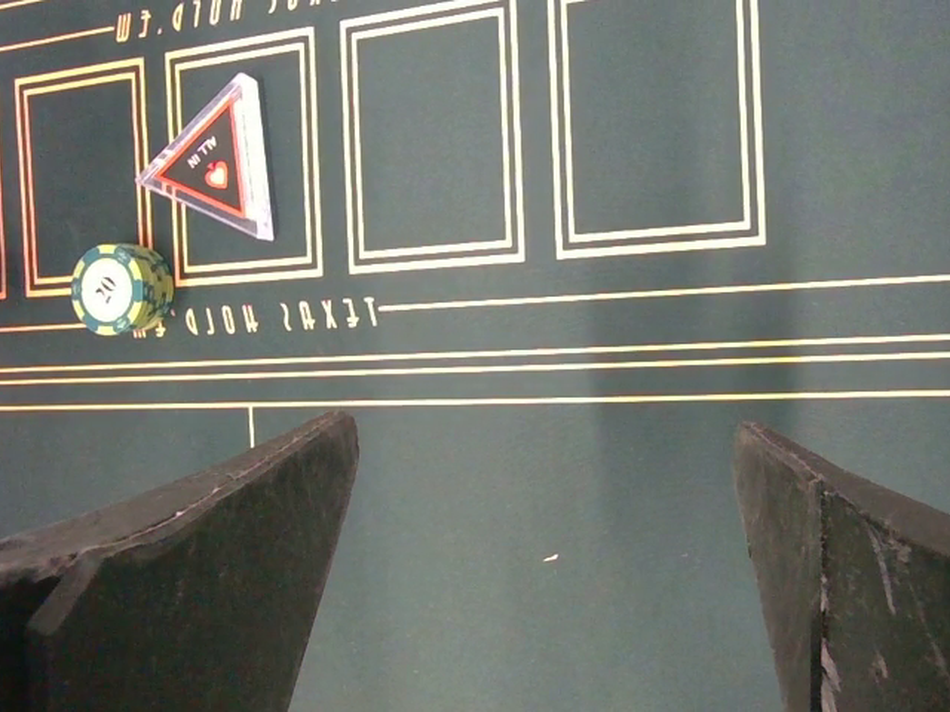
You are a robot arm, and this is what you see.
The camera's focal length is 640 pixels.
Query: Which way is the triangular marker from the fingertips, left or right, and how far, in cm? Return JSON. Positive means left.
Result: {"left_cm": 15.1}
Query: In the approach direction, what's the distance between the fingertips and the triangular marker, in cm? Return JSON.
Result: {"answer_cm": 15.5}
